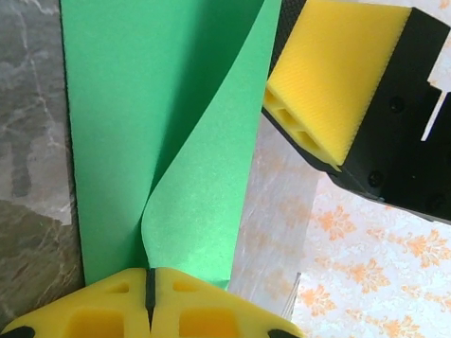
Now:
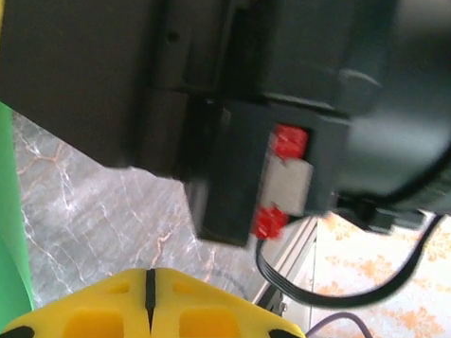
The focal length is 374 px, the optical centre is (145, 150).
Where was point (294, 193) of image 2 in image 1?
out of view
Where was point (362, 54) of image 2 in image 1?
out of view
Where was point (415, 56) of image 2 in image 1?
moved
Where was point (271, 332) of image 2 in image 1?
on the gripper
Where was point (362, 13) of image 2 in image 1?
out of view
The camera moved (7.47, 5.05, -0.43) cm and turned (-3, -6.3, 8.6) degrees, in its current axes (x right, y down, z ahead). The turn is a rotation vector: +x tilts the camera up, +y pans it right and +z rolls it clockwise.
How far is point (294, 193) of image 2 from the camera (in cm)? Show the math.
Same point in image 1: out of view, so can't triangulate
Estimated depth ≈ 6.2 cm
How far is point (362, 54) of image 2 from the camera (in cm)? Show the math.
Same point in image 1: out of view, so can't triangulate
Estimated depth ≈ 5.6 cm
